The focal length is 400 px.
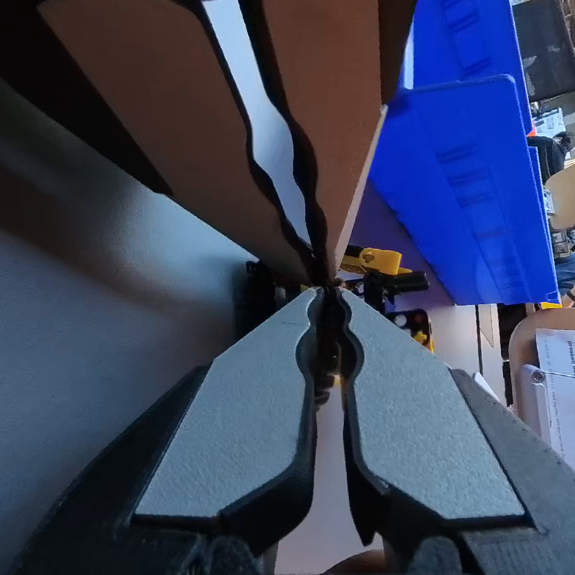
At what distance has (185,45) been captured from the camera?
0.289ft

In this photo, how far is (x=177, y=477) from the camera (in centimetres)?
6.9

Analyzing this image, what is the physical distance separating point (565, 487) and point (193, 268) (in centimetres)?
12.7

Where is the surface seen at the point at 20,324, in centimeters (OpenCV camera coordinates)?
(-6.3, 1.0, 10.4)

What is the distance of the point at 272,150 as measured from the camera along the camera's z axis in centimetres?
20.8

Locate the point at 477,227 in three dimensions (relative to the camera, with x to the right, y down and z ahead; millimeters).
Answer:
(152, -46, 313)

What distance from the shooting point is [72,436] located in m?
0.11

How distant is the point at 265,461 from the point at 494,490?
4.0 cm

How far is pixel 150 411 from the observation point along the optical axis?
0.09 metres

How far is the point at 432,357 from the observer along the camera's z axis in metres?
0.10

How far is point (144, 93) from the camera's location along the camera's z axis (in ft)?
0.30

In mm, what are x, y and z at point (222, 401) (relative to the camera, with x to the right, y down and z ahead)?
(-13, 25, 86)

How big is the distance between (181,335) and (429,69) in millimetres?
399

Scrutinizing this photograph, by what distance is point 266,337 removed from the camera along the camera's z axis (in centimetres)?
10.7

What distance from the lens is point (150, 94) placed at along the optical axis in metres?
0.09

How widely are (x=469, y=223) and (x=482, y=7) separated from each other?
0.20 meters
